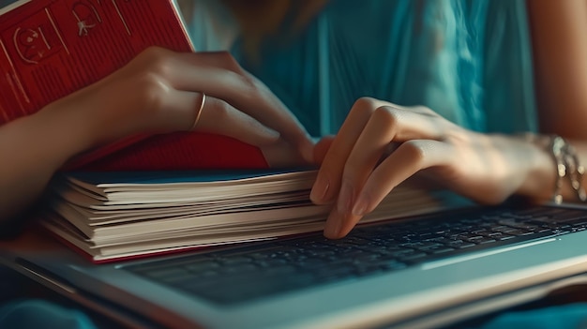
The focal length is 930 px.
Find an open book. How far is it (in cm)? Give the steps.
Location: (197, 209)
Opposite edges: (45, 220), (439, 201)
Size in the image = √((439 − 45)² + (220 − 201)²) = 394 px
True size ≈ 22.0 cm
Distance from the camera = focal length × true size / size in the image = 930 × 22.0 / 394 = 51.9 cm
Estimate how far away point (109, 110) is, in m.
0.560
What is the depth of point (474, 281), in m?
0.446
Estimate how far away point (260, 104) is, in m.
0.608
